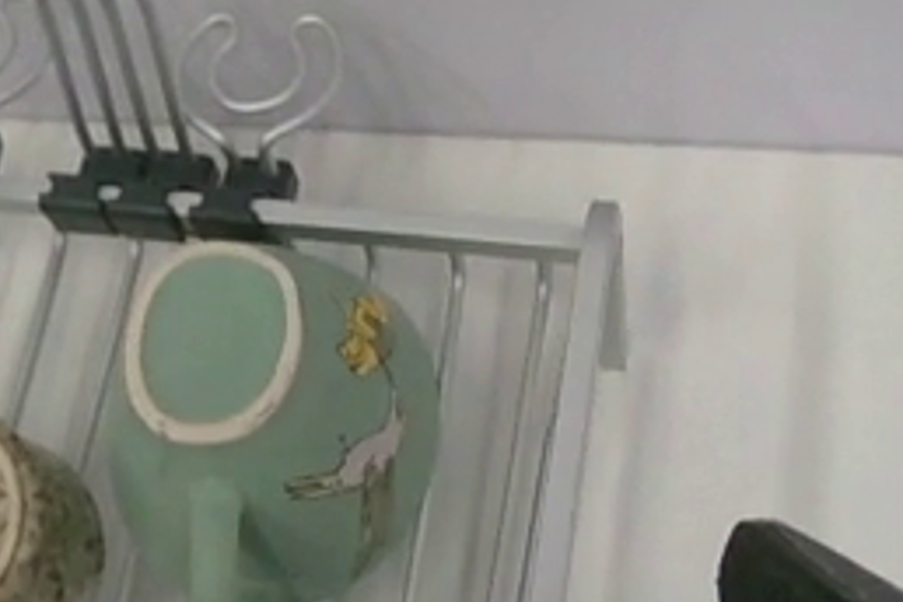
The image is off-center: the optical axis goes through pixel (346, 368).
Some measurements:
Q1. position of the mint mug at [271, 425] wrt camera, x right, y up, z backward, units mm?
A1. (-16, -12, -303)

